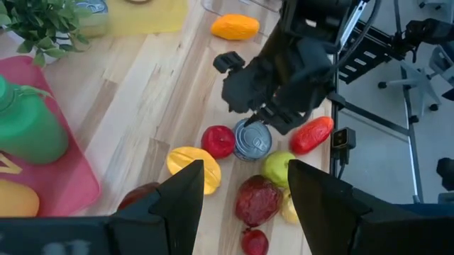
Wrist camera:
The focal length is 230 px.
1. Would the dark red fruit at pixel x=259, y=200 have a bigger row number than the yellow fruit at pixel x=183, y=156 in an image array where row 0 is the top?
yes
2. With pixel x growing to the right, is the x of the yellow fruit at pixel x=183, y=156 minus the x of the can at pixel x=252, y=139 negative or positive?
negative
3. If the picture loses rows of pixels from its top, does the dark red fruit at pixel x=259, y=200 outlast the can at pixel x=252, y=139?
yes
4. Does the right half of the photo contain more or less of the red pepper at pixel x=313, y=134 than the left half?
more
